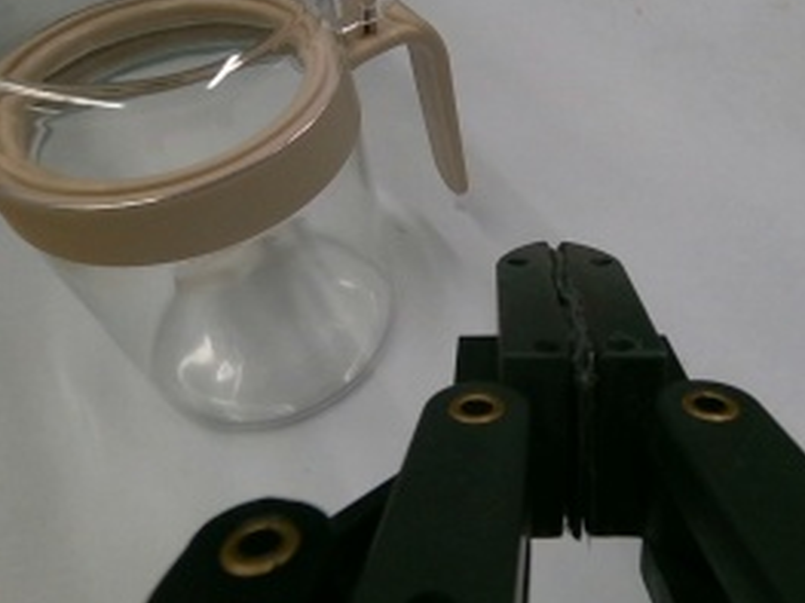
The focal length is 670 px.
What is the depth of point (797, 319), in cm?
21.0
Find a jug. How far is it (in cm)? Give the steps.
Position in the image: (136, 59)
Endpoints: (44, 250), (419, 19)
Span in pixels = sqrt((419 - 44)^2 + (250 - 19)^2) = 440 px
Physical span ≈ 9.6 cm
Depth = focal length * physical span / span in pixels = 670 * 9.6 / 440 = 14.6 cm
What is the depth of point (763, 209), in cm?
24.0
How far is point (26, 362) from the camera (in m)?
0.20
